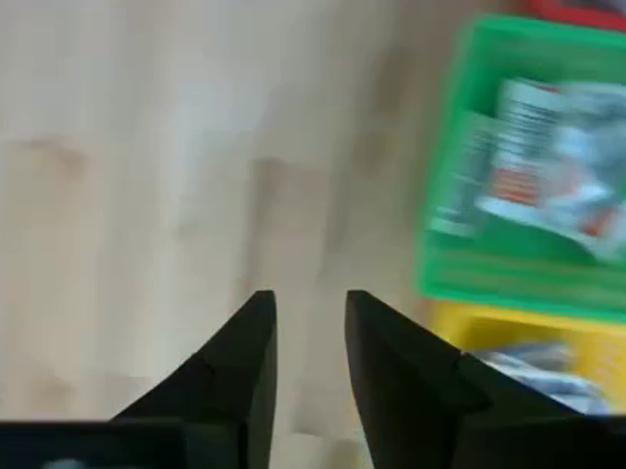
Input: I need to know which of point (345, 403) and point (22, 169) is farther from the camera.
Output: point (345, 403)
Input: i need the depth for point (219, 83)
In millimeters, please. A rough figure will do.
Output: 245 millimeters
Input: What's the distance from my viewpoint to point (194, 103) in millimeters? A rough figure will do.
Output: 246 millimeters
